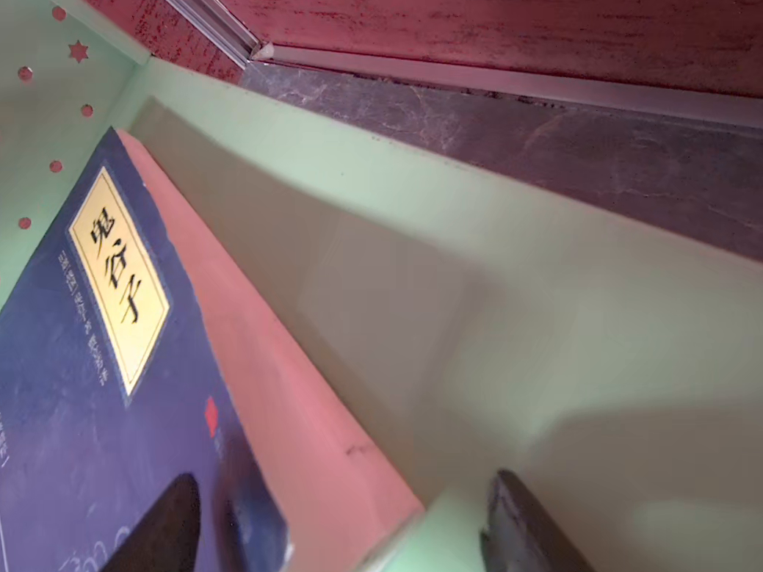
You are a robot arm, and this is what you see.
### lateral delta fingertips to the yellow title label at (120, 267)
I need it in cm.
7.5 to the left

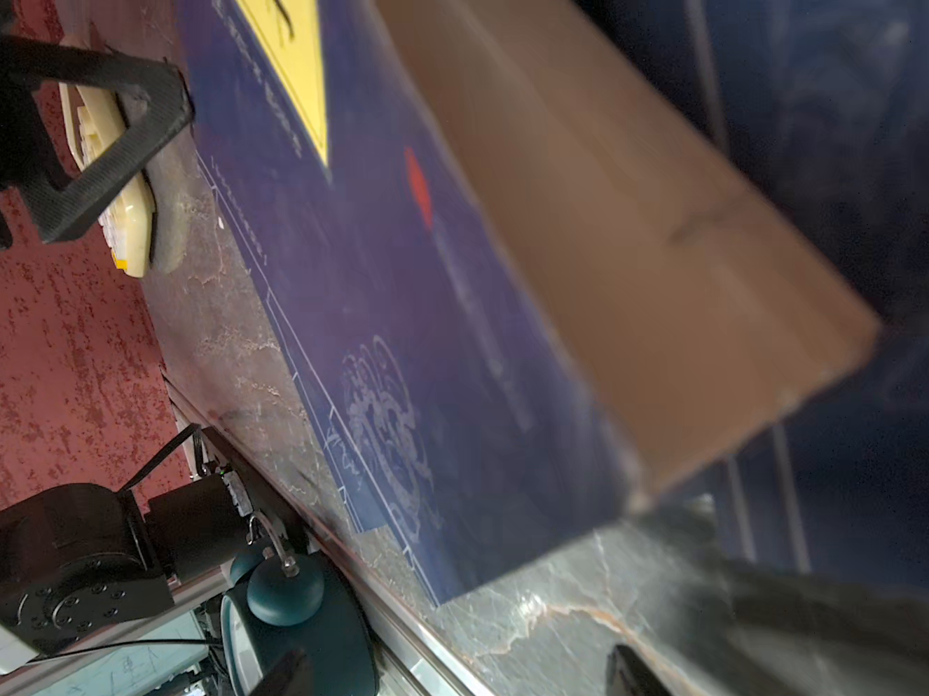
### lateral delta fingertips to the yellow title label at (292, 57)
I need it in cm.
2.9 to the left

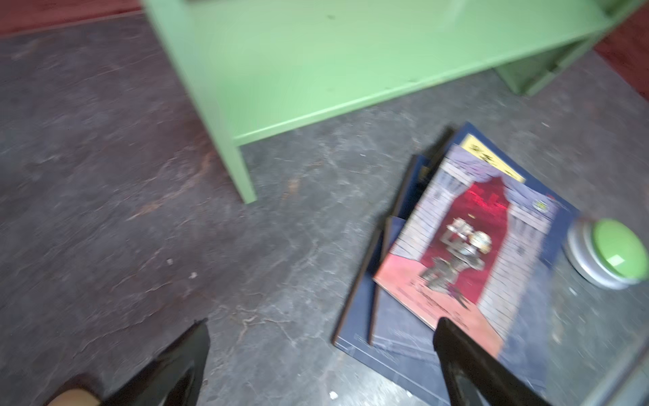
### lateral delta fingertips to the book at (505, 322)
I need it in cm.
18.2 to the right

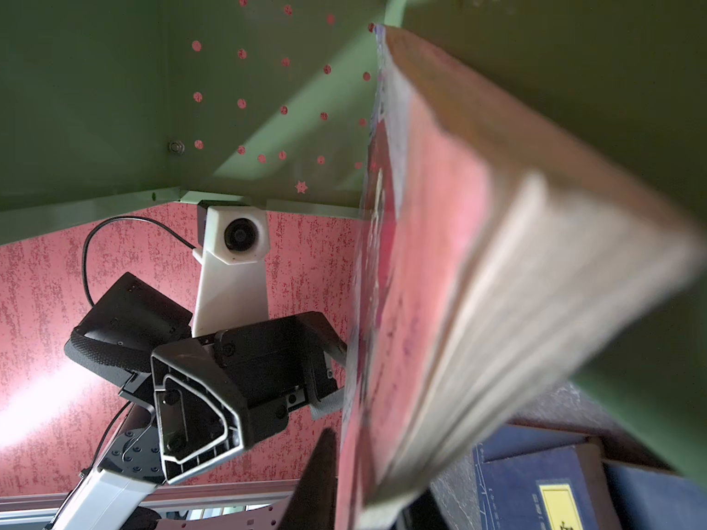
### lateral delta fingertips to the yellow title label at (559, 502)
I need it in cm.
11.3 to the right

